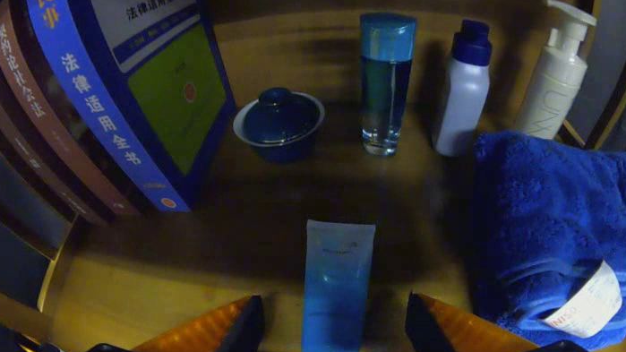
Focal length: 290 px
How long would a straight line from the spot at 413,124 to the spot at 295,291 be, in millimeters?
around 222 millimeters
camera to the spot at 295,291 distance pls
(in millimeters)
around 184 millimeters
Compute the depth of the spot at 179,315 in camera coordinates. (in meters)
around 0.174 meters
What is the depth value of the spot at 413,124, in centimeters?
around 29.4 centimeters
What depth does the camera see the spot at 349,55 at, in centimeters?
around 27.9 centimeters
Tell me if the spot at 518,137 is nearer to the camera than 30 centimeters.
yes
